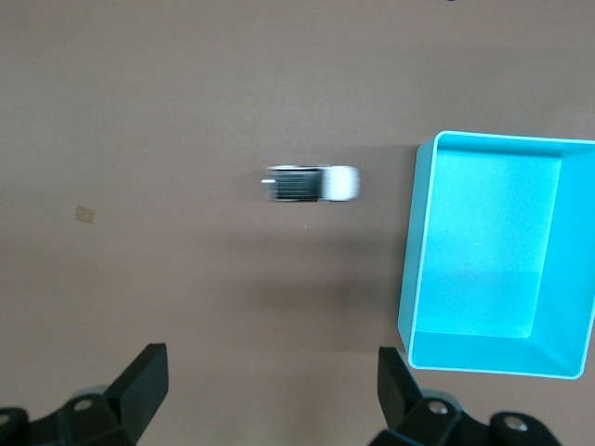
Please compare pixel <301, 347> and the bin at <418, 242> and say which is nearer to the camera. the bin at <418, 242>
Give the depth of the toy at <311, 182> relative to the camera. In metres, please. 0.508 metres
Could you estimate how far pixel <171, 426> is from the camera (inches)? 24.4 inches
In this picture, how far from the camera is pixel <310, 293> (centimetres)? 57.9 centimetres
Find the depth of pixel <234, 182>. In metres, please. 0.556 metres
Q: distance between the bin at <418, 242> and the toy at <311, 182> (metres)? 0.167 metres
